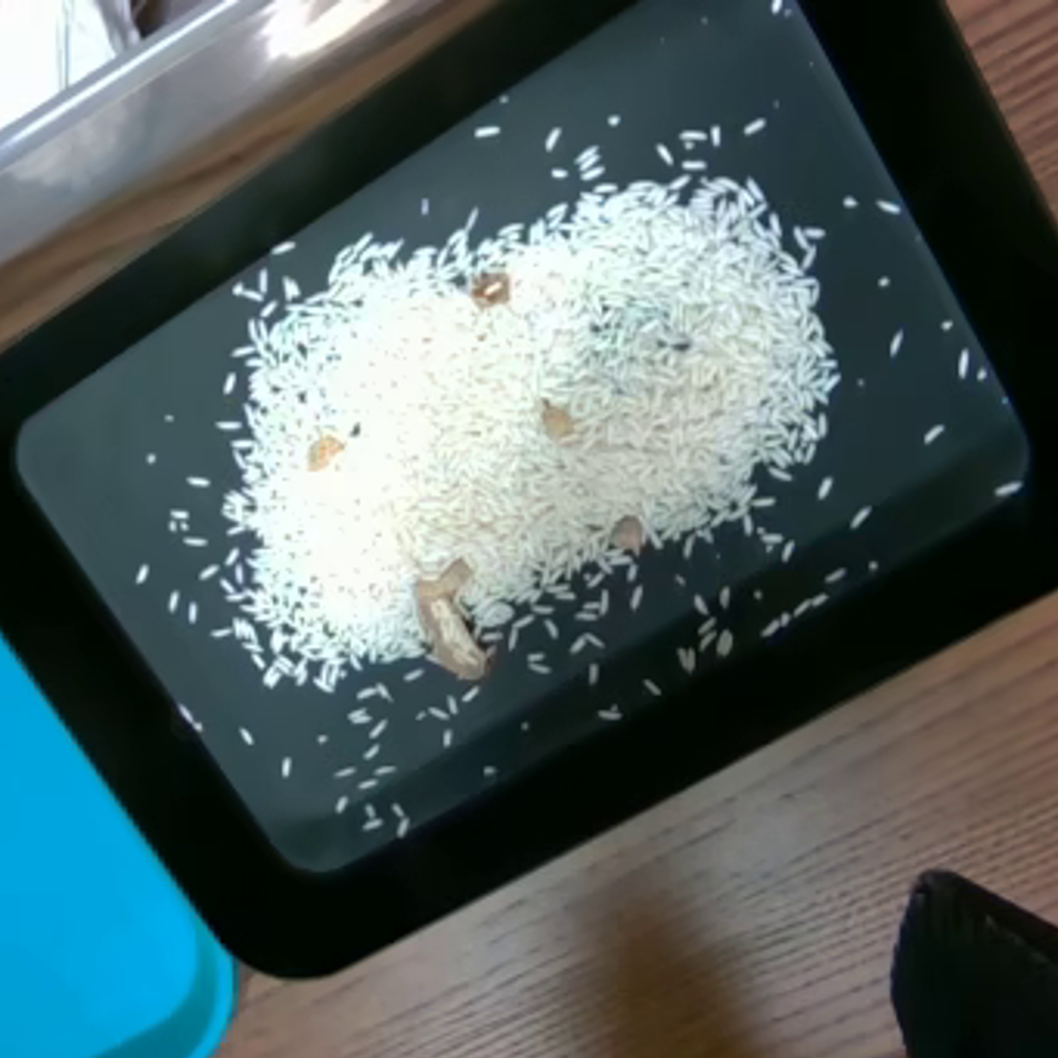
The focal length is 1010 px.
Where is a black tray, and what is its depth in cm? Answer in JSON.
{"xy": [63, 445], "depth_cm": 29.5}
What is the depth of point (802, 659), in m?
0.287
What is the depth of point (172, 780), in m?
0.300
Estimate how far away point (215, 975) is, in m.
0.321
